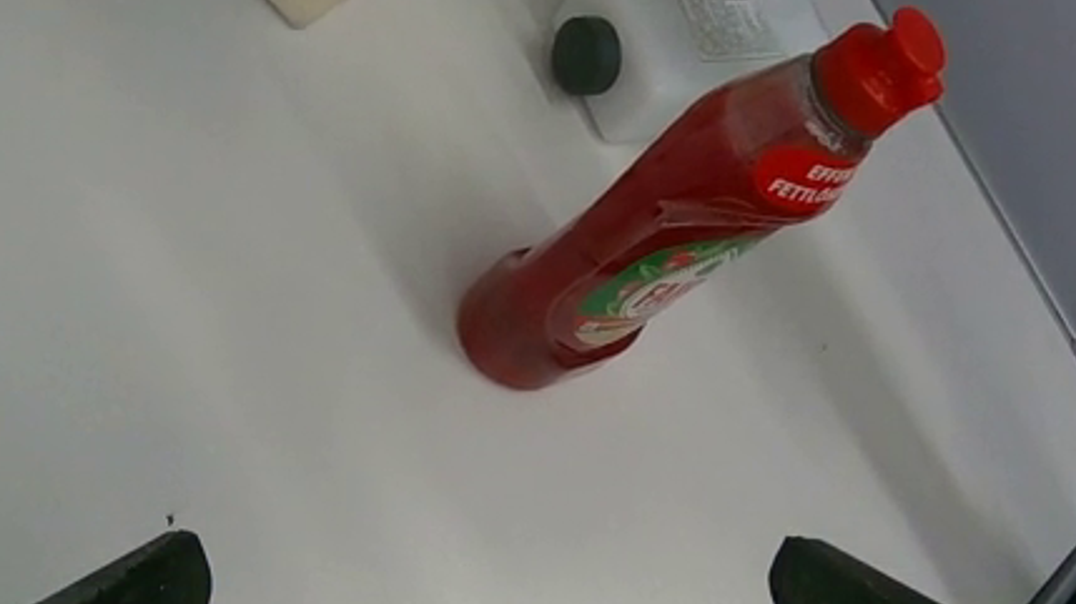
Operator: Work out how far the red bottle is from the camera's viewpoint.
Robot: ~11.5 inches
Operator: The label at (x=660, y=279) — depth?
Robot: ~13.6 inches
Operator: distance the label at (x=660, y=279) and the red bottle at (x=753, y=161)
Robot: ~2.4 inches
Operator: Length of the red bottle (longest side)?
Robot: ~8.0 inches
